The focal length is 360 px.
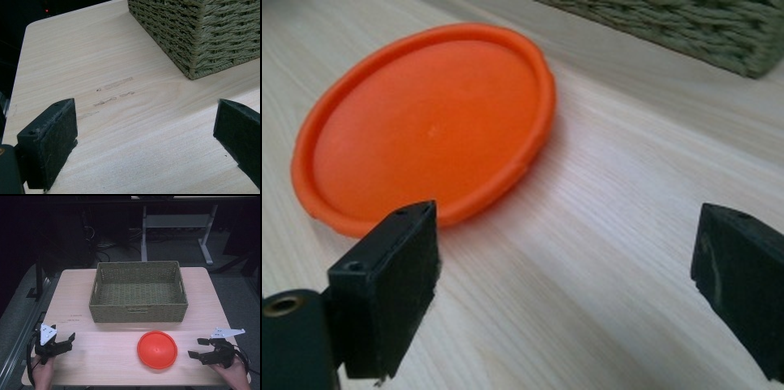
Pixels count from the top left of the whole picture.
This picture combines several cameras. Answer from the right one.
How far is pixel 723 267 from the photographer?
3.26 inches

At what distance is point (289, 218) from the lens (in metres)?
0.209

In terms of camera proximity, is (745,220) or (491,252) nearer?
(745,220)

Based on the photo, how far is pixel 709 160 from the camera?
0.155 metres

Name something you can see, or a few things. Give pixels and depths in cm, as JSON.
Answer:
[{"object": "disc", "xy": [426, 125], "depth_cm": 21.1}]

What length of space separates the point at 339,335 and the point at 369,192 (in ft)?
0.450

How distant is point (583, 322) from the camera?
134 mm

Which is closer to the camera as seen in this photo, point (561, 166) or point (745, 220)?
point (745, 220)

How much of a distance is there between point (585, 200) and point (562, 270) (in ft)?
0.113

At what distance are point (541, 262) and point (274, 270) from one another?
146 millimetres

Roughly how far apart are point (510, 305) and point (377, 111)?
15.5 centimetres

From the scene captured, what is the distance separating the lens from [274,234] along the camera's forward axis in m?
0.205

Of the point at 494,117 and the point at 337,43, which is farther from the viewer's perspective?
the point at 337,43

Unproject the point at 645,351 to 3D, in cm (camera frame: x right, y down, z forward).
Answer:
(4.3, 5.5, 12.3)

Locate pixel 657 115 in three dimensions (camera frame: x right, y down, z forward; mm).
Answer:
(67, -39, 175)

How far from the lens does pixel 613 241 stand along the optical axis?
147 mm

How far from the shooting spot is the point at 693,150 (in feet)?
0.524

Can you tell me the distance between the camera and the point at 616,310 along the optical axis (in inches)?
5.22
